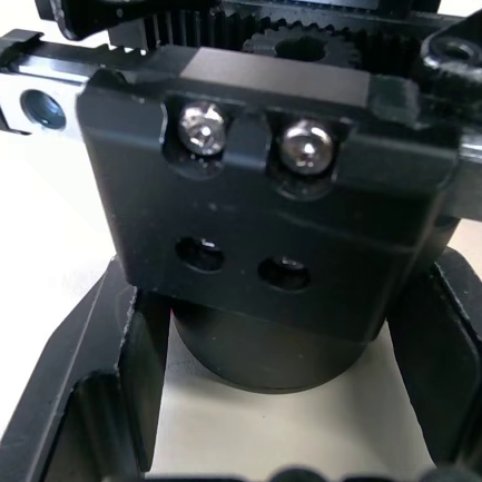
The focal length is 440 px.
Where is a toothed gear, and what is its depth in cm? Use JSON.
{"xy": [310, 45], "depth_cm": 6.5}
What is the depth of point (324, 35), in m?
0.064
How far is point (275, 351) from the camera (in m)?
0.080
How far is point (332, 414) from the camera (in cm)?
8.7
